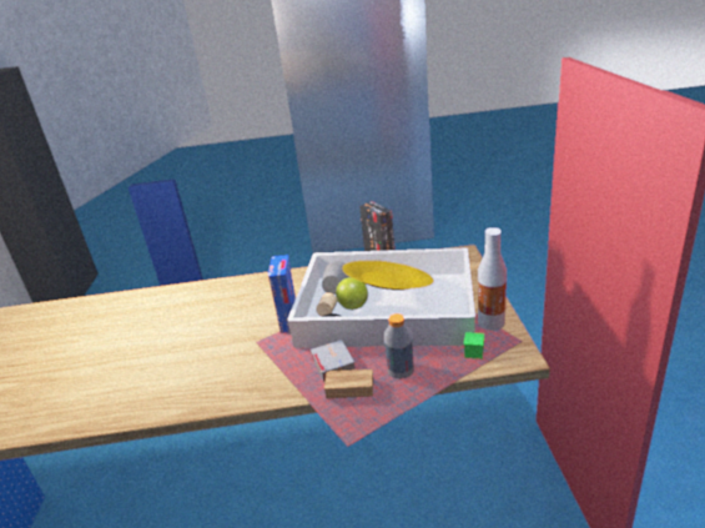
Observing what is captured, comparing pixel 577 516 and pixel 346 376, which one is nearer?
pixel 346 376

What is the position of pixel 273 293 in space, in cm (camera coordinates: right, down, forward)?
(-17.6, 6.8, 123.6)

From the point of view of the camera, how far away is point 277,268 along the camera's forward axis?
1235 mm

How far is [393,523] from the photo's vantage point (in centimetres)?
166.5

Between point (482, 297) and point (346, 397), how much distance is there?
0.364m

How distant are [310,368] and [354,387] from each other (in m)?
0.141

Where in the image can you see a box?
(282,290)

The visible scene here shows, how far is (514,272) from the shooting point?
2.825m

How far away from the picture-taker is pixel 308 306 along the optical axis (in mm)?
1355

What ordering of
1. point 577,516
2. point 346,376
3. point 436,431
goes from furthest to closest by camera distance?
point 436,431 > point 577,516 > point 346,376

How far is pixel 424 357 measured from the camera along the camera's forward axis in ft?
3.790

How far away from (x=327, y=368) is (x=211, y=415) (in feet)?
0.787

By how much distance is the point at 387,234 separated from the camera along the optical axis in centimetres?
142.1

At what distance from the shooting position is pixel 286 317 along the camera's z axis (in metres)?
1.268

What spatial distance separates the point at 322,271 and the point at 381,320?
0.350 metres

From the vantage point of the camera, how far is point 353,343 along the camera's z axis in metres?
1.210

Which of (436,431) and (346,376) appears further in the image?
(436,431)

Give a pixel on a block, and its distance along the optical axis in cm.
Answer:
(474, 346), 111.8 cm

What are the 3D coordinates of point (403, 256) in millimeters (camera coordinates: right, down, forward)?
(132, -18, 1419)
